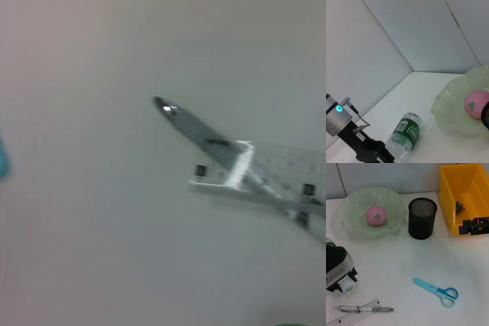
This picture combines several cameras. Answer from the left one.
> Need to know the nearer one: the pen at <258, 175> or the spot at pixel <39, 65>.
The pen at <258, 175>
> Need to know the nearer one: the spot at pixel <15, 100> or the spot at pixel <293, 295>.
The spot at pixel <293, 295>
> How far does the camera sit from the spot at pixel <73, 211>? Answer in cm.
About 23 cm
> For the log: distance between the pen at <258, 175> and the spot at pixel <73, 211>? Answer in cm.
About 10 cm
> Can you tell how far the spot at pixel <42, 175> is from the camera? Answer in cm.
About 24 cm
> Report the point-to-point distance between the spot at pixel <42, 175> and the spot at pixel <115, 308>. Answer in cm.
About 8 cm
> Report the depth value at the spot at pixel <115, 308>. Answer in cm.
About 22 cm
